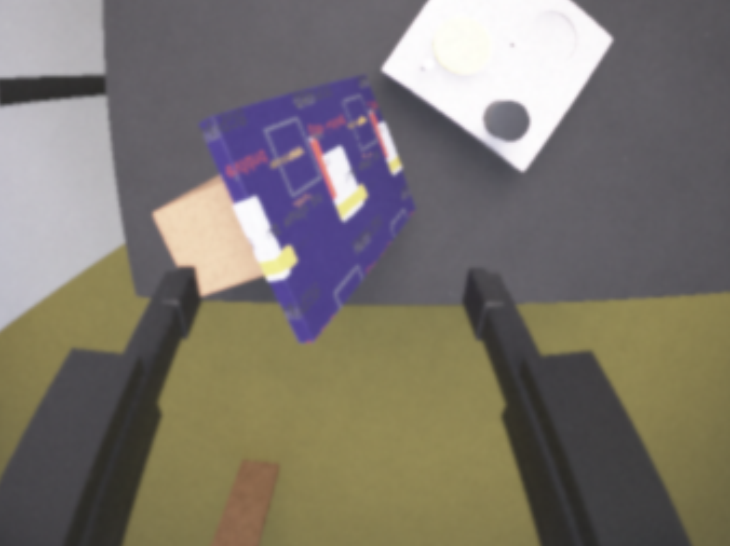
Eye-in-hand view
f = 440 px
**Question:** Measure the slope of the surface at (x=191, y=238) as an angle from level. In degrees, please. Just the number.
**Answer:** 0

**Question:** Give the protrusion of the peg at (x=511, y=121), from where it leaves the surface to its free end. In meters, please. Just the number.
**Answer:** 0.027

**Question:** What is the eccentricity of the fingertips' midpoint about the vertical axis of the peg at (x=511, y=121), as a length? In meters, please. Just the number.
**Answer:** 0.121

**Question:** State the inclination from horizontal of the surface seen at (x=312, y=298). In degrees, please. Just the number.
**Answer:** 69

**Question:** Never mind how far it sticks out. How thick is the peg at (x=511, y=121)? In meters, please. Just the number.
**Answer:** 0.032

